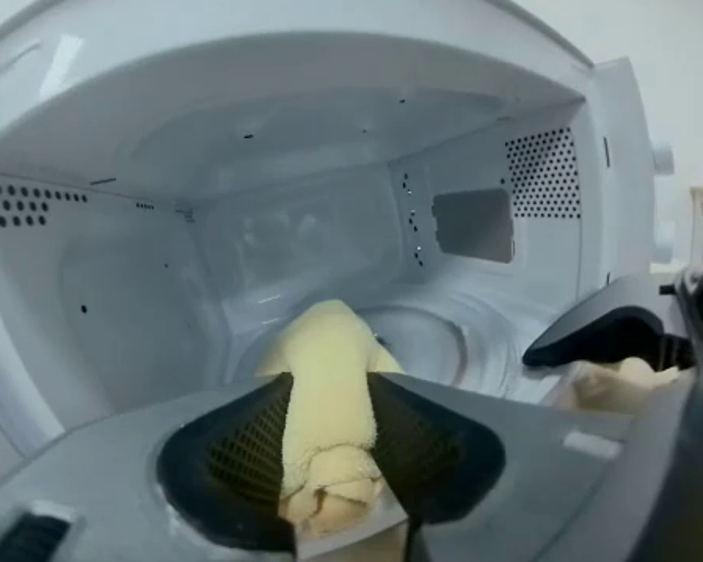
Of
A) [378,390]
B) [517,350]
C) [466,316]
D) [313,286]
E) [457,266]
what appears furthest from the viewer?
[313,286]

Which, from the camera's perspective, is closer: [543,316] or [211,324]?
[543,316]

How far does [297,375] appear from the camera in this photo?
9.1 cm

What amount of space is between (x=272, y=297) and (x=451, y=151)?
10.84 inches

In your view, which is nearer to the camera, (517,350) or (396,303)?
(517,350)

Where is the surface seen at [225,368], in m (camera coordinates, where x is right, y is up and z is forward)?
(-0.123, -0.088, 0.210)

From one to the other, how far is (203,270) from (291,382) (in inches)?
8.40

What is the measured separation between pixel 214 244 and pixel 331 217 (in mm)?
154

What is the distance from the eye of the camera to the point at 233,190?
0.722ft

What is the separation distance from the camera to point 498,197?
18.8 centimetres

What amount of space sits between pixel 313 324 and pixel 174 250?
169mm

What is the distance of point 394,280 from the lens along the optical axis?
34.9cm

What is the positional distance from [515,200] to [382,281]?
21.3 cm

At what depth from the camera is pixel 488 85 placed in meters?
0.09

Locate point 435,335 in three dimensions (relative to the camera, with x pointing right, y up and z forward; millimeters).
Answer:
(77, -50, 212)

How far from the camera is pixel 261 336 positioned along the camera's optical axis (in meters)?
0.27

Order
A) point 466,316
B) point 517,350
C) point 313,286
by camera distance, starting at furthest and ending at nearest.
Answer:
point 313,286, point 466,316, point 517,350

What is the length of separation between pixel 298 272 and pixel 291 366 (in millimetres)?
229

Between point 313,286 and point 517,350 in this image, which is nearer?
point 517,350

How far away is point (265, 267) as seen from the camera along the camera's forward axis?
29.1cm

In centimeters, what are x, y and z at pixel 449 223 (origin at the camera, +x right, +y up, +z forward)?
(11.2, 6.4, 25.7)

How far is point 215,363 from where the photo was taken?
20.9 centimetres

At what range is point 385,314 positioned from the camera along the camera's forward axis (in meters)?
0.27
